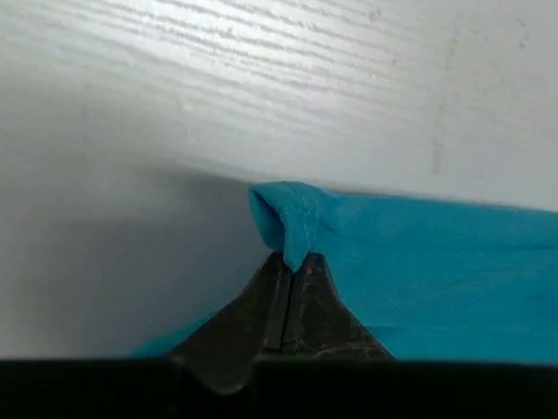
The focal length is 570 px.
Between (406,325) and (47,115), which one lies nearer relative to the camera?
(47,115)

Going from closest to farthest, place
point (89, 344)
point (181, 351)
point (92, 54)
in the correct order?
point (181, 351)
point (92, 54)
point (89, 344)

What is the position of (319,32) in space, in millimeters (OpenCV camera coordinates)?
(15, -64, 204)

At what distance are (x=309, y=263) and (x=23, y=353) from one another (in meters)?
0.124

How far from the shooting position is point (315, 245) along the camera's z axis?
0.691 feet

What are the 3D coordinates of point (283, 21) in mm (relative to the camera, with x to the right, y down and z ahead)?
(2, -66, 200)

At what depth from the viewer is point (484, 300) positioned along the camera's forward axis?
0.789 ft

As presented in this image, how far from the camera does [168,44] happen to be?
0.192m

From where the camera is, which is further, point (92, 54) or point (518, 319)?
point (518, 319)

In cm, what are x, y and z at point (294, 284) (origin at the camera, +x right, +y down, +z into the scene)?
(0.3, 1.5, 11.7)

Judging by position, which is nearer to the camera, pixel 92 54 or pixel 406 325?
pixel 92 54

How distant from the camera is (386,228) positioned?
8.55 inches

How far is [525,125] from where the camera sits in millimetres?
235

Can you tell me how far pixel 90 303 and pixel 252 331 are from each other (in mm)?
129

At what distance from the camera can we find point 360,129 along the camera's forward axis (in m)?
0.216

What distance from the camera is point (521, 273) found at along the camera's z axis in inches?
9.48

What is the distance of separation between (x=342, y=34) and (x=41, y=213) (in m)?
0.122

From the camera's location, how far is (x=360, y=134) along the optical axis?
0.217 metres

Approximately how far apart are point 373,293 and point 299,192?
5.3 centimetres

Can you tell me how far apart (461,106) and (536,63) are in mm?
40

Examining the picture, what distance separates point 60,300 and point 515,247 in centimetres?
18.2

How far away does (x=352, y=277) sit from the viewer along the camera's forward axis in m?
0.221

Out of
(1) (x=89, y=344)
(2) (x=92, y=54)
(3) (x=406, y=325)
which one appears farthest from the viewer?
(3) (x=406, y=325)
